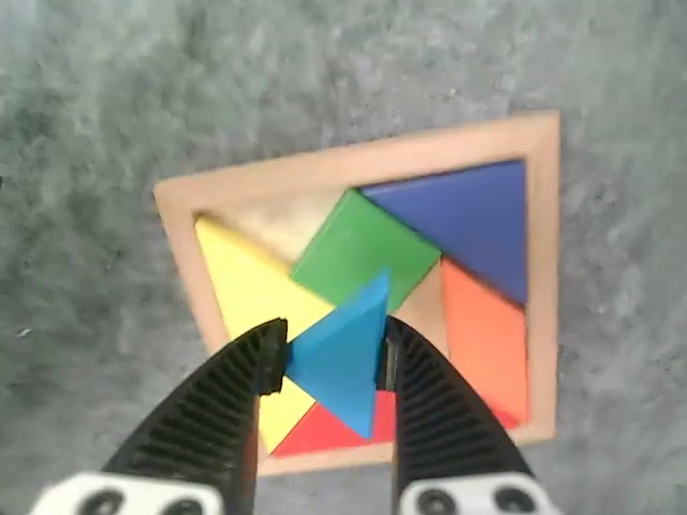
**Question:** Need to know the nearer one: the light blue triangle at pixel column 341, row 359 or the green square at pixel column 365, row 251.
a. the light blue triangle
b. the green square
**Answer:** a. the light blue triangle

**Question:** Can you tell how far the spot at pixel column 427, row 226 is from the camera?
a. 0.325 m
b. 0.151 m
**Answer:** b. 0.151 m

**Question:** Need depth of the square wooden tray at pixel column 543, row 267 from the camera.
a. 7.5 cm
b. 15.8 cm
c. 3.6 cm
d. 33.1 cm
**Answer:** b. 15.8 cm

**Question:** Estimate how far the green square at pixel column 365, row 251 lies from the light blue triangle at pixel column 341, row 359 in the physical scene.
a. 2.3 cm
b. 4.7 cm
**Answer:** b. 4.7 cm

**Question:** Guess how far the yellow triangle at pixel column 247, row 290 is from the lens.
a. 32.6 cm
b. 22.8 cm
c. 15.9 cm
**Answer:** c. 15.9 cm

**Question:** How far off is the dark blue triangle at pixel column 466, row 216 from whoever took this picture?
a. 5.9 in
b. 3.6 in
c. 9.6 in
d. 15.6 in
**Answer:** a. 5.9 in

